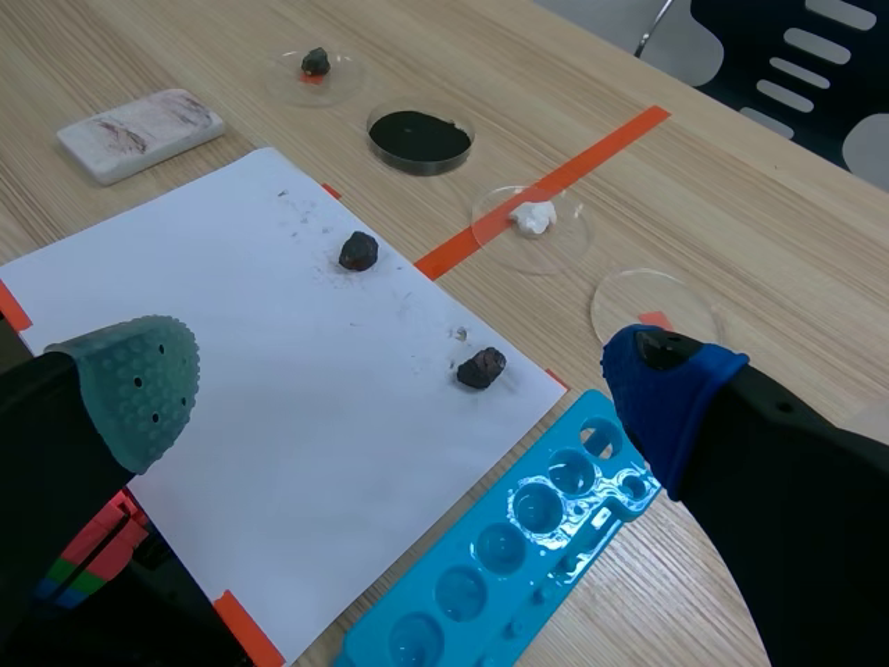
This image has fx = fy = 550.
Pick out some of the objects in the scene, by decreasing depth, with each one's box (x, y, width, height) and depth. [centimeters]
- black chair: [692, 0, 197, 168]; 94.7 cm
- petri dish: [265, 44, 100, 63]; 47.8 cm
- black rock: [301, 47, 30, 29]; 47.6 cm
- petri dish: [367, 97, 108, 79]; 45.1 cm
- black powder: [369, 110, 103, 65]; 44.5 cm
- petri dish: [471, 185, 122, 90]; 40.2 cm
- white marble block: [57, 89, 168, 96]; 38.6 cm
- orange tape strip: [415, 106, 256, 173]; 38.2 cm
- petri dish: [590, 268, 132, 75]; 37.7 cm
- orange tape strip: [638, 311, 36, 20]; 37.0 cm
- black rock: [339, 231, 39, 40]; 35.4 cm
- orange tape strip: [0, 281, 32, 51]; 31.6 cm
- black rock: [457, 347, 50, 42]; 31.1 cm
- white paper sheet: [0, 149, 564, 512]; 31.1 cm
- orange tape strip: [213, 591, 72, 76]; 23.7 cm
- blue plastic tube rack: [335, 390, 325, 277]; 19.6 cm

